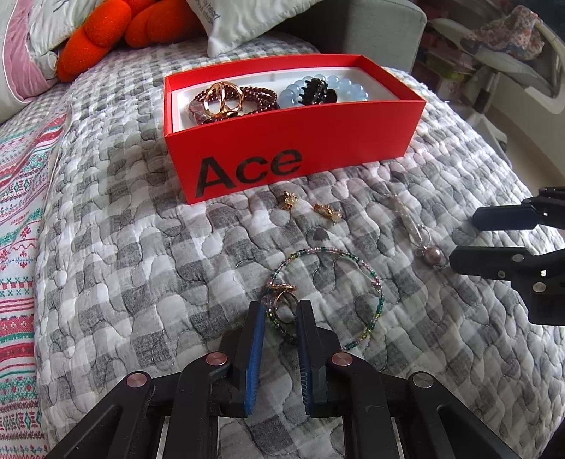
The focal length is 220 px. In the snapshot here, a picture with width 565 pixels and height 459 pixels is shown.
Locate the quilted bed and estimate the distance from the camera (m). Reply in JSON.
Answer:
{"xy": [124, 282], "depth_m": 0.131}

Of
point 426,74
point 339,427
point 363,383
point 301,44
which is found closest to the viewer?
point 363,383

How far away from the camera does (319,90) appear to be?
160 millimetres

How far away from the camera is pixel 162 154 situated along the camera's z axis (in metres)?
0.194

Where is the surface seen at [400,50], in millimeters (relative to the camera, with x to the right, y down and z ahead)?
(223, -356, 362)

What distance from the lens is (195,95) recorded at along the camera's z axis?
173 mm

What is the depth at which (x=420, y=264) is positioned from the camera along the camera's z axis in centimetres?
14.8

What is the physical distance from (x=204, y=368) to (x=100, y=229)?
0.138 metres

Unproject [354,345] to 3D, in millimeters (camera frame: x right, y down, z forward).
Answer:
(36, 54, 120)

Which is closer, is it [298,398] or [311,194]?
[298,398]

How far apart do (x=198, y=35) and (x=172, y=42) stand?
0.062 meters

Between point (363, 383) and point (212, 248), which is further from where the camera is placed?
point (212, 248)

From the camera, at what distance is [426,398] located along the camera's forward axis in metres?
0.054

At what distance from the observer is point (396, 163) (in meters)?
0.198

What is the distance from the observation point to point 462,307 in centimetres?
13.0

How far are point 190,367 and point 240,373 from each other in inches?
0.62

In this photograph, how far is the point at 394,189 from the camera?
0.181 metres

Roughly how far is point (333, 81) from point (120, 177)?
0.192 metres
